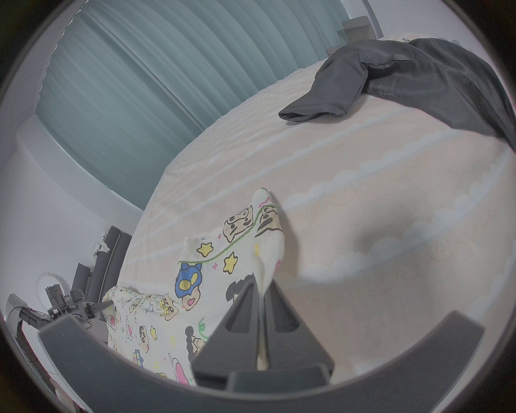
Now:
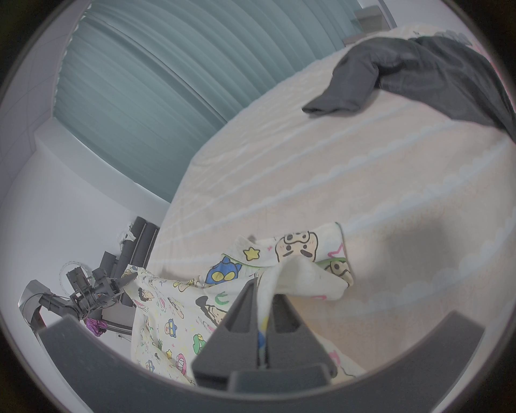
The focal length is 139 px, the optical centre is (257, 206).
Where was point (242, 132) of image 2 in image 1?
[216, 140]
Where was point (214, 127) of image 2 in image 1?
[193, 135]
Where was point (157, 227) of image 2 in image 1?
[132, 238]
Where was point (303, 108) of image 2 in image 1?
[281, 113]
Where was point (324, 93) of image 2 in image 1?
[305, 96]
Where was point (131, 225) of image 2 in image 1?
[105, 235]
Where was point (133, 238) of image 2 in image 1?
[107, 249]
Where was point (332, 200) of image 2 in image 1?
[313, 231]
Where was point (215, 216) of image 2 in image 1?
[177, 238]
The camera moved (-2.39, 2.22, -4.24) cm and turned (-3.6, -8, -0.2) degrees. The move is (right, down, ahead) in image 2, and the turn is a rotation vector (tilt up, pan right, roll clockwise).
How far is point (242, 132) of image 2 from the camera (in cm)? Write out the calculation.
Match in image 1: (216, 140)
Lens distortion: too large to triangulate
Depth ≈ 53.5 cm
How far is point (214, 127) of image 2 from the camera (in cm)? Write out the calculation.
Match in image 1: (193, 135)
Lens distortion: too large to triangulate
Depth ≈ 124.5 cm
